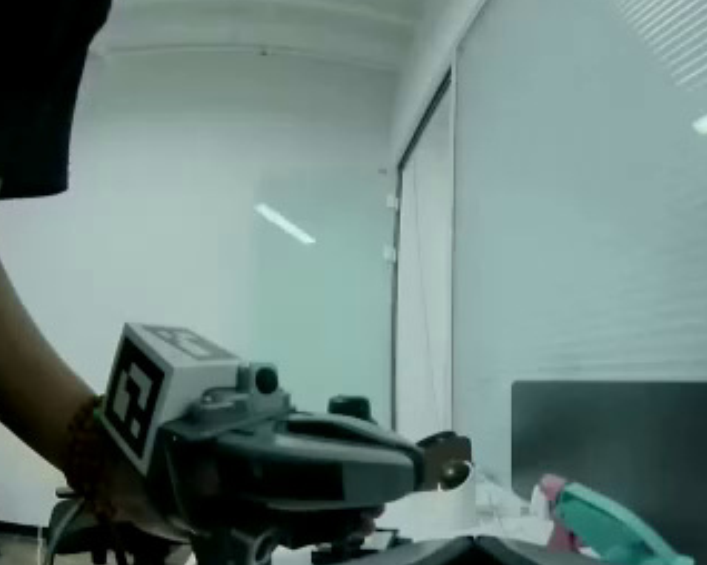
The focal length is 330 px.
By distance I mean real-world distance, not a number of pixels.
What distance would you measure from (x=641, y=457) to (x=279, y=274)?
6.993ft

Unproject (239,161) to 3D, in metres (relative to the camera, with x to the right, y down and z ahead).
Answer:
(-0.787, -0.822, 2.405)

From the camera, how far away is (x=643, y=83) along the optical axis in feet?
1.321

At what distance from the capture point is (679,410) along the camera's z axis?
0.755 feet

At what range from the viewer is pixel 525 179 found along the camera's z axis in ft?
2.378

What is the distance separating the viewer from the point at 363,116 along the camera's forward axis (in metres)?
2.500

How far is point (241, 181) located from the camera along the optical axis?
7.774 feet

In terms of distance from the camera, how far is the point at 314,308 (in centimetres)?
217.2

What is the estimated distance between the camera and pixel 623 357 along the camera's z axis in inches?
14.82

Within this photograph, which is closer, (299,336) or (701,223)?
(701,223)

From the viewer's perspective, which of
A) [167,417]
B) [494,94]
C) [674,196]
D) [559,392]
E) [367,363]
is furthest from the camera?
[367,363]

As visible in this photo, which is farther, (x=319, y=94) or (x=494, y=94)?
(x=319, y=94)

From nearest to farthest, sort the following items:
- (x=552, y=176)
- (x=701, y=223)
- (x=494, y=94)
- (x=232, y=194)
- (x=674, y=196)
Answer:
(x=701, y=223)
(x=674, y=196)
(x=552, y=176)
(x=494, y=94)
(x=232, y=194)

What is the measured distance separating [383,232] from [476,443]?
1673 millimetres

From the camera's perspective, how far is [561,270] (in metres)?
0.559

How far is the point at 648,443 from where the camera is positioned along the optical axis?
259mm

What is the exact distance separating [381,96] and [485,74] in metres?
1.674

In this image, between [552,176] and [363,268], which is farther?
[363,268]

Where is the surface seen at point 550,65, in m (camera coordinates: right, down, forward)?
(0.410, -0.545, 0.677)

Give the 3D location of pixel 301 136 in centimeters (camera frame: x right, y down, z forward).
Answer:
(-38.8, -100.7, 245.1)

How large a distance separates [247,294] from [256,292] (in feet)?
0.186

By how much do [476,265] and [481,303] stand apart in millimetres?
120

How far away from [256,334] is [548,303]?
1861 mm
